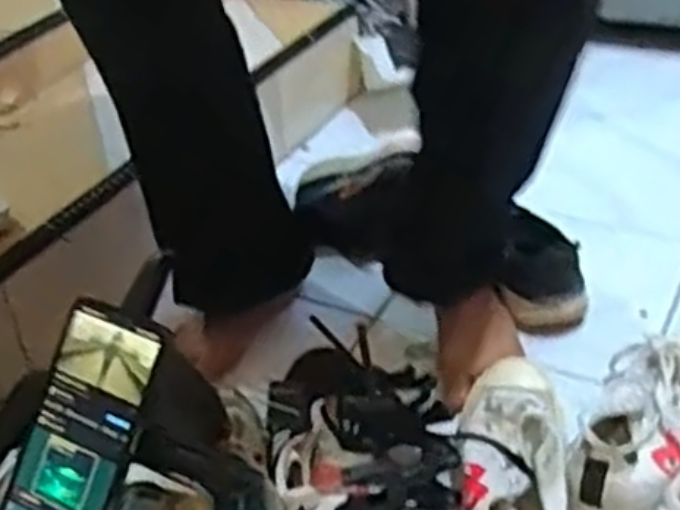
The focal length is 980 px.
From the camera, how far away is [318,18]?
1.542 metres

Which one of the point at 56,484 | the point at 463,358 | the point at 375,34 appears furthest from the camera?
the point at 375,34

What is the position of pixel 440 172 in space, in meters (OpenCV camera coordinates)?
(0.096, -0.080, 0.954)

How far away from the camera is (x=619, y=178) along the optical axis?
1.359 m

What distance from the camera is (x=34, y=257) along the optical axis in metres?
1.040

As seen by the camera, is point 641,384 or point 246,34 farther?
point 246,34

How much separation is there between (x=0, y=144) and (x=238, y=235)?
0.422m

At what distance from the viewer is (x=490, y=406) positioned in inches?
37.96

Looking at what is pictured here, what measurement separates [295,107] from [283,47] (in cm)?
9.2

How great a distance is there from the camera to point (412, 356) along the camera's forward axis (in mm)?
1075

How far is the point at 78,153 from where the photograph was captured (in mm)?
1360

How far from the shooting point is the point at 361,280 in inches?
45.75

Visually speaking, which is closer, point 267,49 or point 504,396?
point 504,396

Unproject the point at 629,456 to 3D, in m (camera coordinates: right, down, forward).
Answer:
(0.259, 0.181, 0.906)

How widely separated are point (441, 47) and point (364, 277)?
34.3cm

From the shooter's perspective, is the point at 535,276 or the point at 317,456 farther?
the point at 535,276

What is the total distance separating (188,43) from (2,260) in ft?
1.027

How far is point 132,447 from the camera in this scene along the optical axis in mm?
592

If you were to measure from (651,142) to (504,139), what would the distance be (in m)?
0.565

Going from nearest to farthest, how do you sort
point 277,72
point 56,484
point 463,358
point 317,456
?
1. point 56,484
2. point 317,456
3. point 463,358
4. point 277,72

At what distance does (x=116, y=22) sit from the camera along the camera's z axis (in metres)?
0.864

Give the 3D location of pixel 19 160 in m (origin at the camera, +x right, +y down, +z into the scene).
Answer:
(-0.439, -0.130, 1.307)

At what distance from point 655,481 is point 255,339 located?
0.459 meters
